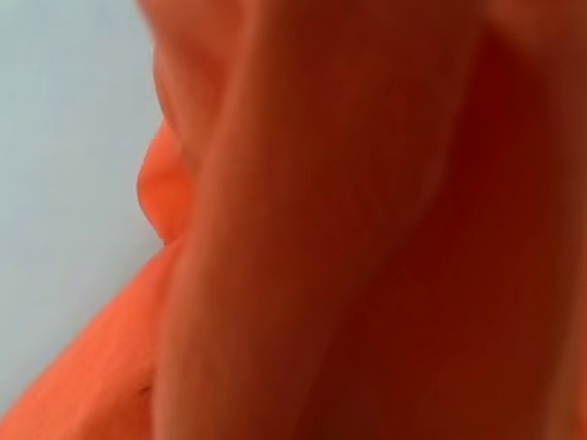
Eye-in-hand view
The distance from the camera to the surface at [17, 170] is 23.6 cm.
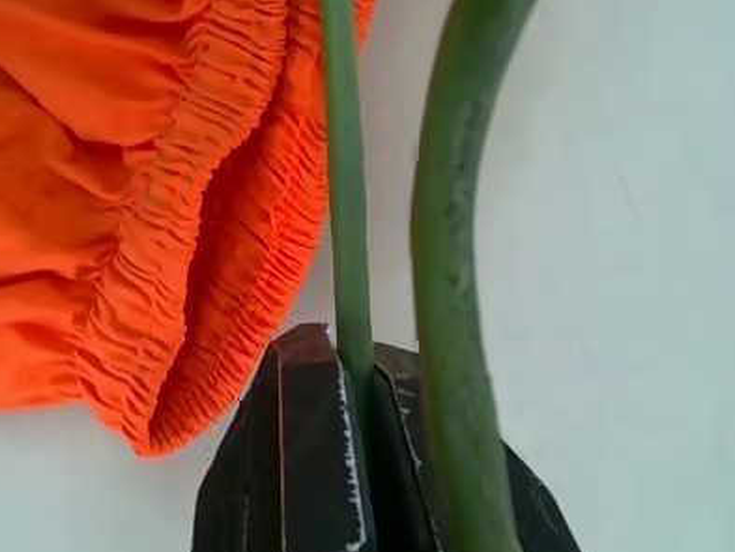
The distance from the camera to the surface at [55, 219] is 14.8 cm.
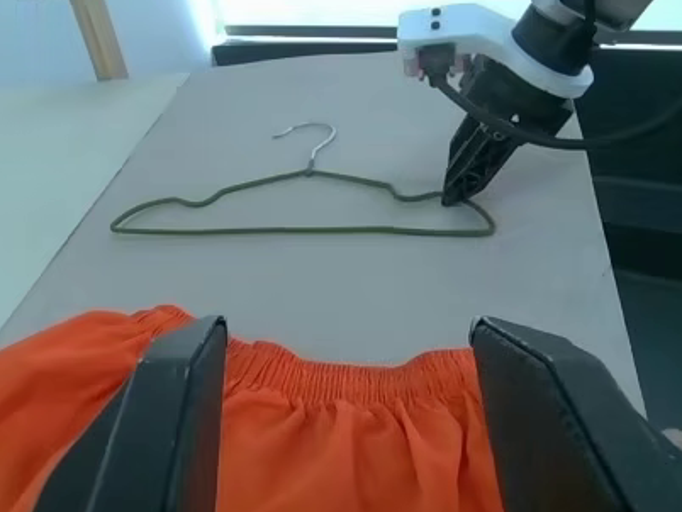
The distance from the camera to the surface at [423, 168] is 52.6 cm.
